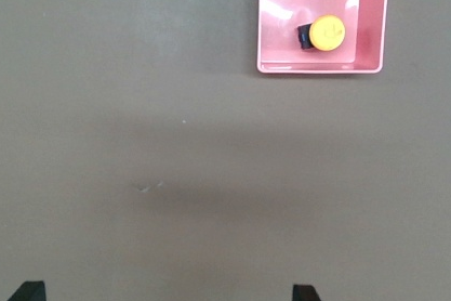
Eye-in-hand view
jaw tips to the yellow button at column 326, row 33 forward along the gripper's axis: 31.4 centimetres
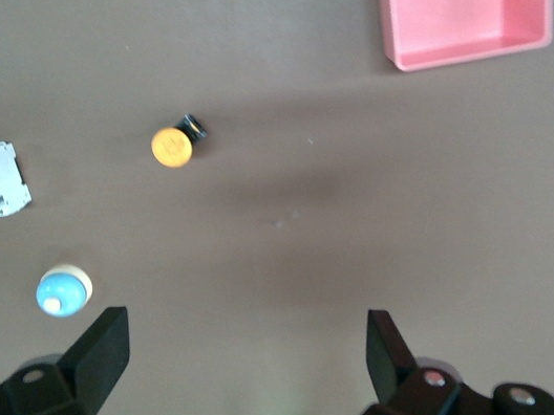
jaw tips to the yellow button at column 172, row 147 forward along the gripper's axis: 24.7 centimetres
